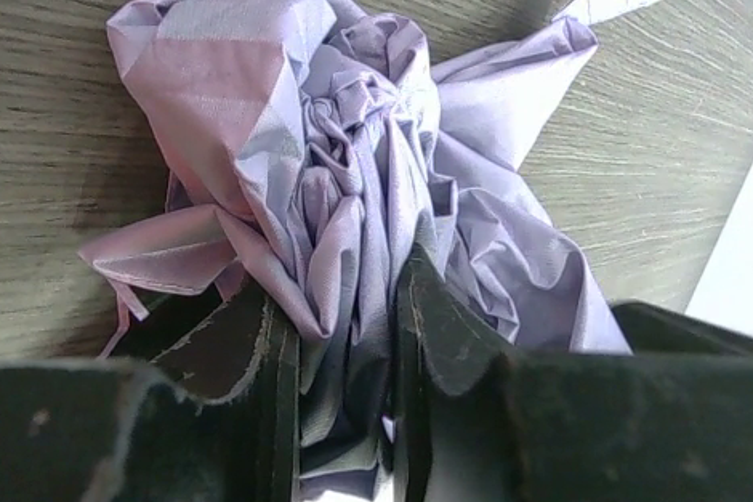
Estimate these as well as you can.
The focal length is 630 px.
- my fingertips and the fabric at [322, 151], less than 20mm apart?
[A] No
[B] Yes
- [A]
